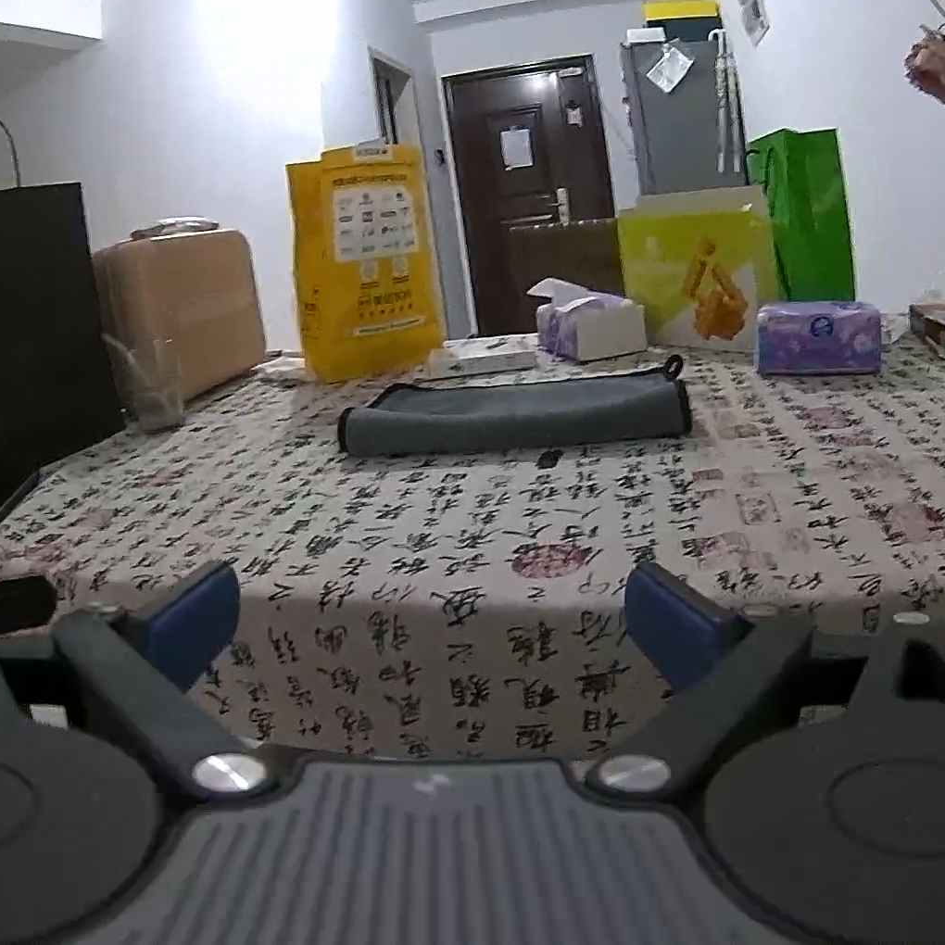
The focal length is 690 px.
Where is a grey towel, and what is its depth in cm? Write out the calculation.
Location: (410, 420)
Edges: (338, 430), (686, 395)
Size in the image = sqrt((686 - 338)^2 + (430 - 395)^2) = 350 px
True size: about 28.9 cm
Distance from the camera = focal length * true size / size in the image = 690 * 28.9 / 350 = 57.0 cm
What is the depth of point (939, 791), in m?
0.044
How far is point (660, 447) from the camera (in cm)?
50.8
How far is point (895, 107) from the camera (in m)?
1.111
